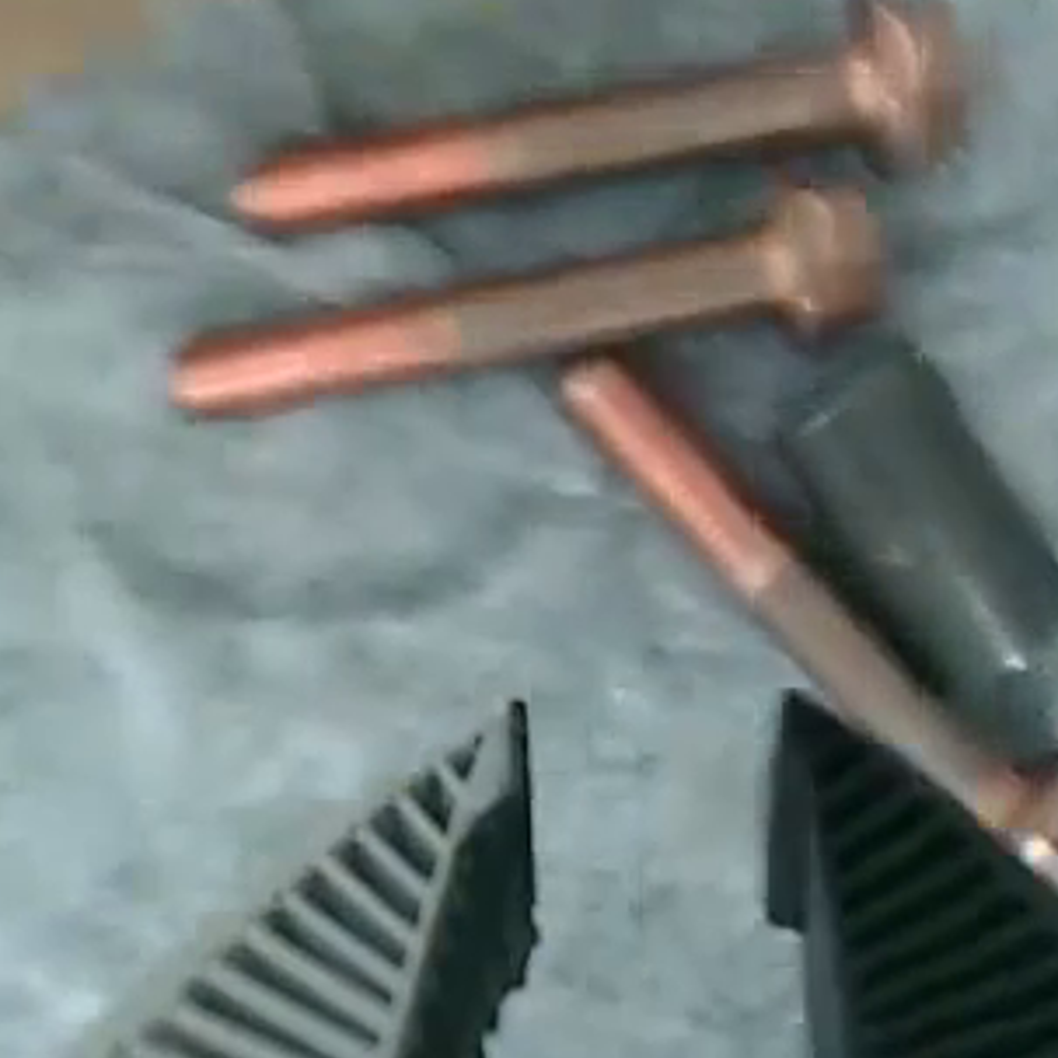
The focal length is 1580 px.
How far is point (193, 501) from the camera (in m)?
0.17
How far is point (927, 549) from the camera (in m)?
0.16
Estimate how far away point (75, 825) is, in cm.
17.5
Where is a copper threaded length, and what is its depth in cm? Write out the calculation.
Location: (811, 263)
Endpoints: (183, 350), (882, 250)
Size in pixels = √((882 − 183)² + (350 − 250)²) = 706 px
Real size ≈ 7.2 cm
Distance from the camera = focal length × real size / size in pixels = 1580 × 7.2 / 706 = 16.1 cm
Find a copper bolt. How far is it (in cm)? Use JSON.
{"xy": [1042, 818], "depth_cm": 16.5}
